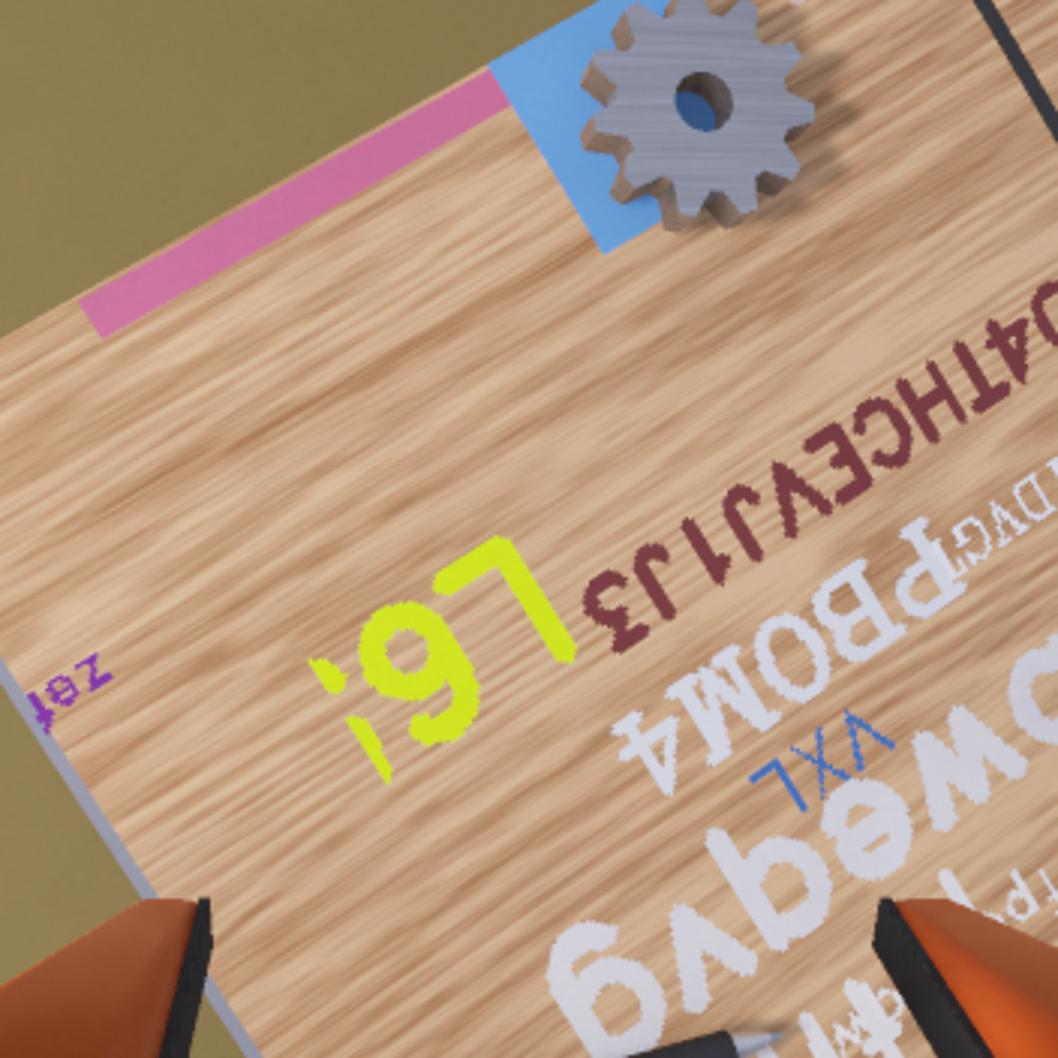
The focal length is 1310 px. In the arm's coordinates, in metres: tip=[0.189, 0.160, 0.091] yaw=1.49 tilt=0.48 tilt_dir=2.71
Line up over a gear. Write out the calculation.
Gear: pixel (731, 94)
Where the gripper would land: (380, 848)
Gap right in the image ≈ 0.063 m
Gap up in the image ≈ 0.135 m
Image right, in the arm's axes = (cos(yaw), sin(yaw)) = (cos(1.49), sin(1.49)) = (0.081, 0.997)
Image up, in the arm's axes = (-sin(yaw), cos(yaw)) = (-0.997, 0.081)
Move = gap right · image right + gap up · image up = 0.063 · (0.081, 0.997) + 0.135 · (-0.997, 0.081) = (-0.129, 0.074) m
Target = tip + move = (0.189, 0.160) + (-0.129, 0.074) = (0.060, 0.234) m
Length of the move = √((-0.129)² + 0.074²) = 0.149 m
Lined up before the move (within 0.02 m)? 0.149 ≥ 0.02, so no
